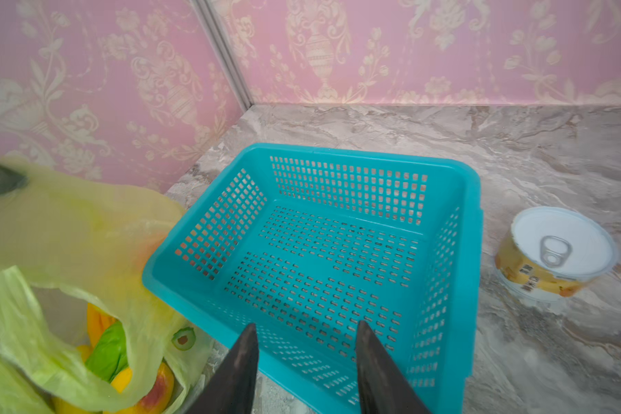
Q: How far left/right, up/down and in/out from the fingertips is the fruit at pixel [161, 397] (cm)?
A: Left by 15.7 cm, down by 21.1 cm, forward by 7.9 cm.
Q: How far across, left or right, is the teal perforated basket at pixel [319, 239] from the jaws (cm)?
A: Right by 2.9 cm.
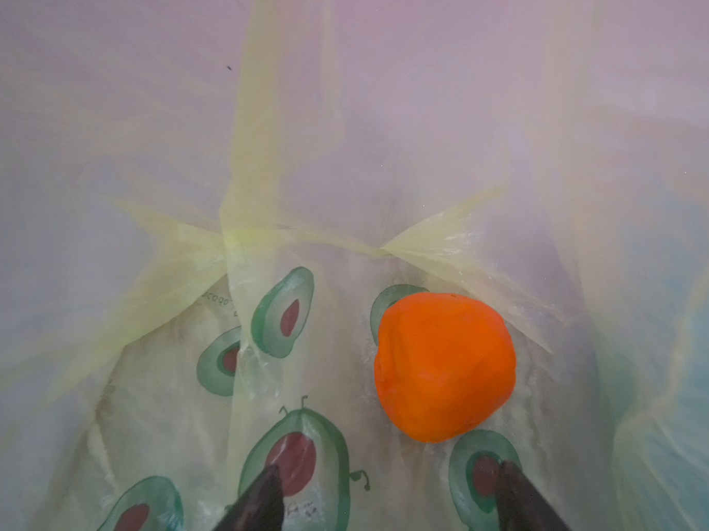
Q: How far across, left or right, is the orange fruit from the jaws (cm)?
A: Right by 2.9 cm.
